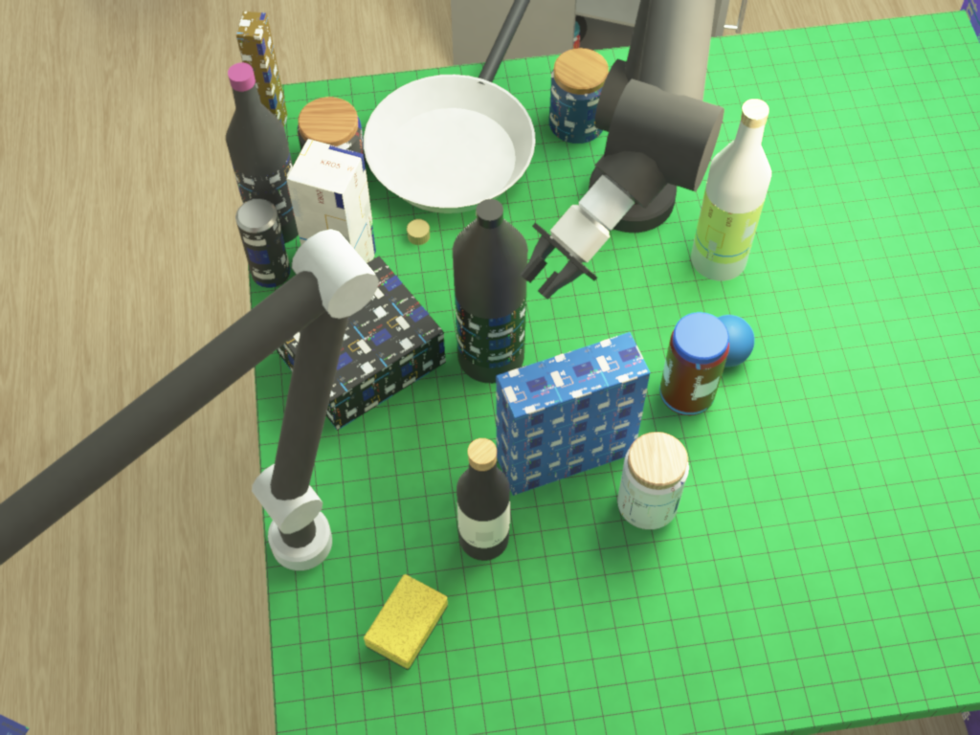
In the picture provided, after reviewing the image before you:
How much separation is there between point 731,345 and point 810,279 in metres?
0.198

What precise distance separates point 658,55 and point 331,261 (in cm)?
44.9

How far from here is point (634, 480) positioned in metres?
1.525

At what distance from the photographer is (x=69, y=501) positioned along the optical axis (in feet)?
3.812

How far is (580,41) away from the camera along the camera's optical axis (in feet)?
10.510

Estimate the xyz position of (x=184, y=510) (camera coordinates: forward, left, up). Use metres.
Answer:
(2.616, 0.602, -0.282)

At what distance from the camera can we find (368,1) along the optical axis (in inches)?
130.58

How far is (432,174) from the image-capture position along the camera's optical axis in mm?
1883

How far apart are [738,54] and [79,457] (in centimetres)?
124.4

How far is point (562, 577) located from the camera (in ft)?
5.182

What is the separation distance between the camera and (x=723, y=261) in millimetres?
1755

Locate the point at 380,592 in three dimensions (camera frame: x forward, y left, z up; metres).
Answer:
(1.571, 0.130, -0.267)

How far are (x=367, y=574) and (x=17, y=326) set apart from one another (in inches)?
61.27

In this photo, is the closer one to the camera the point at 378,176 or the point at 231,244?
the point at 378,176

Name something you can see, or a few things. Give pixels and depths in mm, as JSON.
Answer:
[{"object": "pan", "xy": [453, 135], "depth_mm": 1919}, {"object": "jar", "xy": [694, 364], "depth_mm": 1582}]

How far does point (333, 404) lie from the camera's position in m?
1.624

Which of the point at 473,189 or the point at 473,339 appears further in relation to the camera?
the point at 473,189

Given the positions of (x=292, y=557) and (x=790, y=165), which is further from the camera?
(x=790, y=165)
